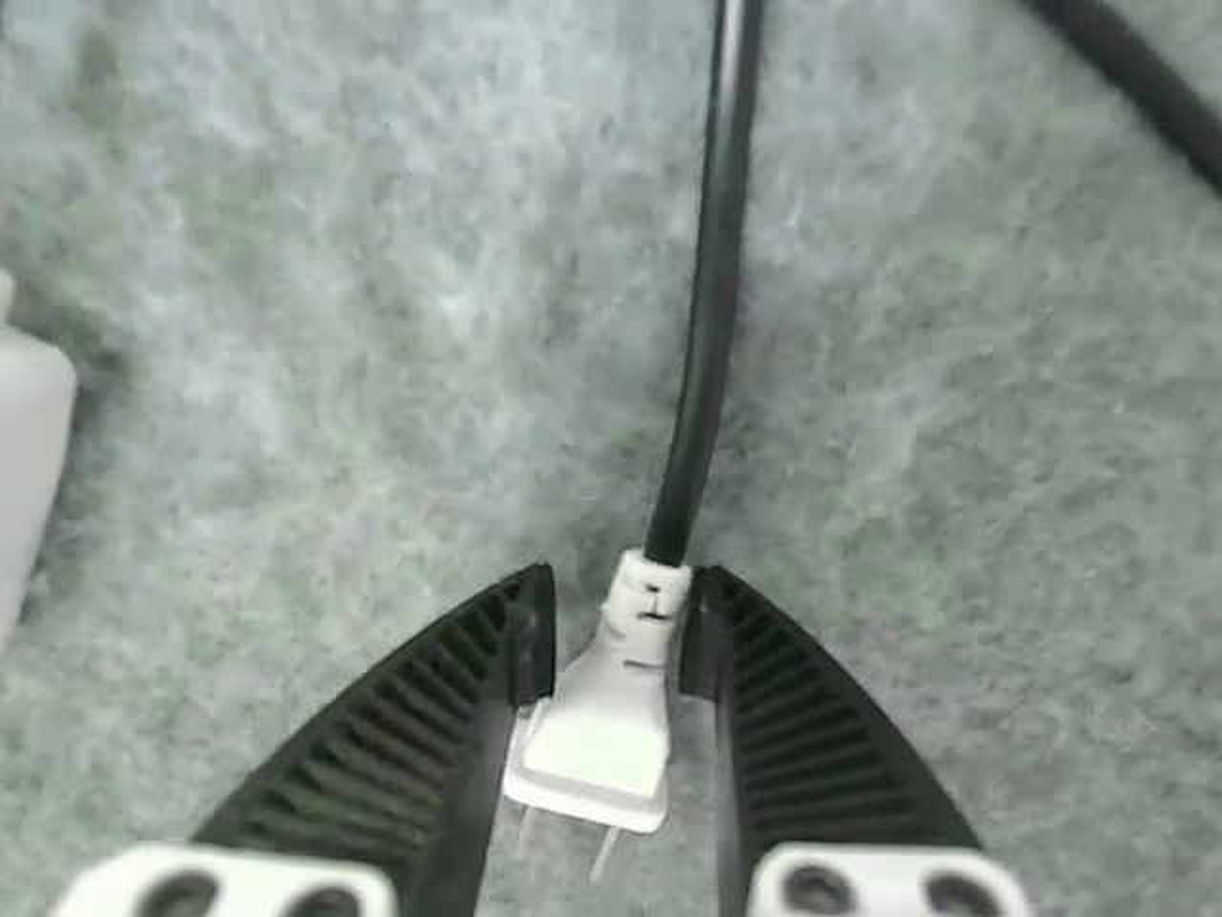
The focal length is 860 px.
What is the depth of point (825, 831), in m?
0.080
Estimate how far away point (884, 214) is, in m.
0.111
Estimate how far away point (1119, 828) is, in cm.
13.6
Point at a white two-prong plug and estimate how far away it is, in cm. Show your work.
Position in the image: (592, 746)
Opposite edges: (580, 818), (637, 550)
Size in pixels = sqrt((637 - 580)**2 + (818 - 550)**2) = 274 px
Actual size ~ 3.9 cm
Distance from the camera = focal length * actual size / size in pixels = 860 * 3.9 / 274 = 12.2 cm
